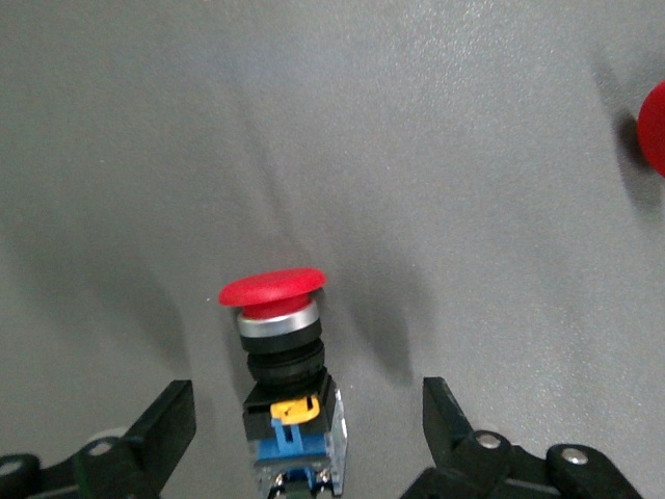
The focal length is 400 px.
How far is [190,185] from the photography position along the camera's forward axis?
163mm

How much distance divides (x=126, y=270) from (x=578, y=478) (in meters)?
0.17

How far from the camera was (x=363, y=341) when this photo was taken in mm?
164

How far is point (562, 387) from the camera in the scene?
159 millimetres

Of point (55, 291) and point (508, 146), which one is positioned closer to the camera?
point (508, 146)

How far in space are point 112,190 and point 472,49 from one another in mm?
152

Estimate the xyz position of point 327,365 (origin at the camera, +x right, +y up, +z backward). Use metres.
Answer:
(-0.003, -0.046, -0.166)

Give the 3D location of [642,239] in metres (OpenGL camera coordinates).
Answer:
(0.115, 0.005, -0.149)

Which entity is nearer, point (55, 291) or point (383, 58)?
point (383, 58)

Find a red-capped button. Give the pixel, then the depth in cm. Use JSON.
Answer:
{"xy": [275, 301], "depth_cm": 13.2}

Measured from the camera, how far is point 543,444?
0.16 meters

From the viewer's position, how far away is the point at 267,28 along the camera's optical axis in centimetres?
15.3

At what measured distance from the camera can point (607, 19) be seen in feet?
0.47

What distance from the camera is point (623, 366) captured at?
15.6 centimetres

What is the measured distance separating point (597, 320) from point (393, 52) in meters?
0.13

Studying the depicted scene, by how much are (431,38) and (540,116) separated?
50 mm

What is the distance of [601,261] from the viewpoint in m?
0.15
